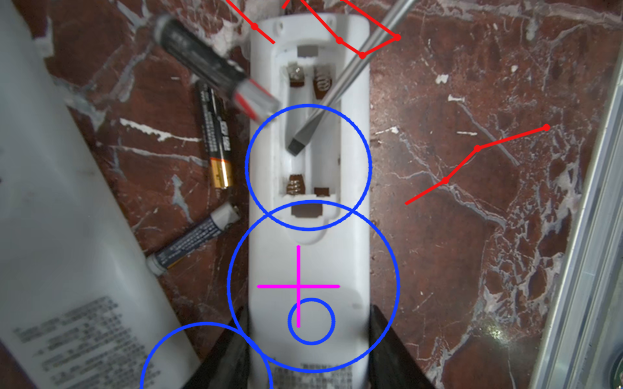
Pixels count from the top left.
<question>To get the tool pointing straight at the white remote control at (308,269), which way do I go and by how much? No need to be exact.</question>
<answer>0 cm right / 3 cm up</answer>
